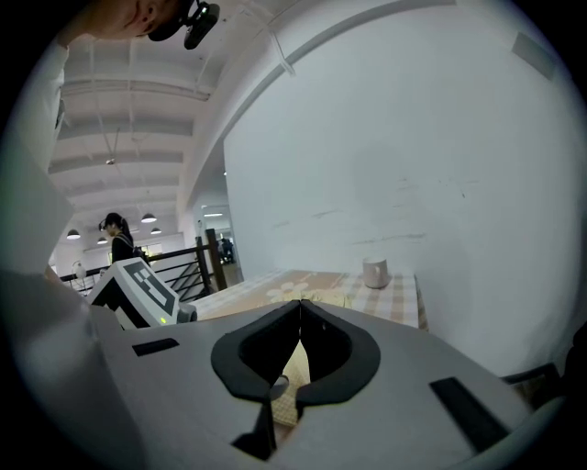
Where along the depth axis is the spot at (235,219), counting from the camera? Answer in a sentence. The depth at the spot at (235,219) is 1.24 meters.
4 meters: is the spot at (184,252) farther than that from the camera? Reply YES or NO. NO
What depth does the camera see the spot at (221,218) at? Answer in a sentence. In this image, the depth of the spot at (221,218) is roughly 4.32 meters.
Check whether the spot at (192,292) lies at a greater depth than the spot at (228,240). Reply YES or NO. NO
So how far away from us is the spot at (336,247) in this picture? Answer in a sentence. The camera is separated from the spot at (336,247) by 0.63 meters.
